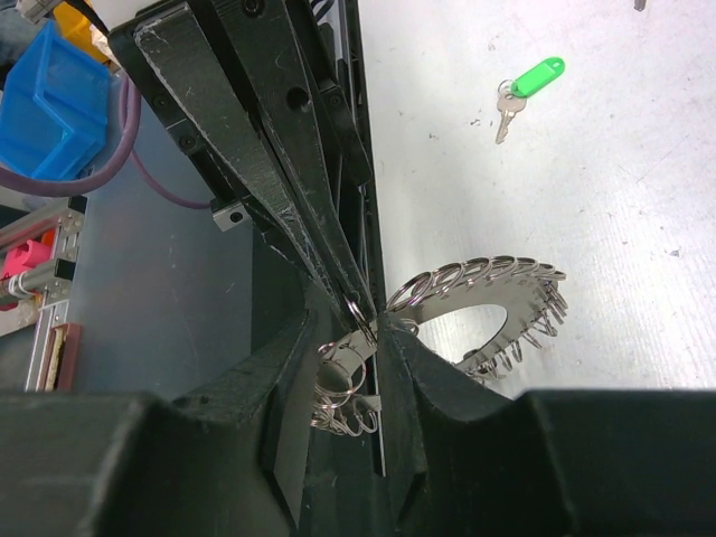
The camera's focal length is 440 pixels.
(1) How far is the spot at pixel [299, 217] from where the picture was taken?
Solution: 15.2 centimeters
(2) How much distance separates the camera from the spot at pixel [584, 340]?
Solution: 31.3 centimeters
(3) Which one is more in the foreground, the spot at pixel [90, 139] or the spot at pixel [138, 47]?
Solution: The spot at pixel [138, 47]
(4) From where this photo was taken, how far away is the spot at pixel [47, 509]?
Solution: 2.8 centimeters
(5) If you measured from the camera, how much farther would the spot at pixel [109, 354] be than the spot at pixel [646, 471]?
Solution: 55.2 centimeters
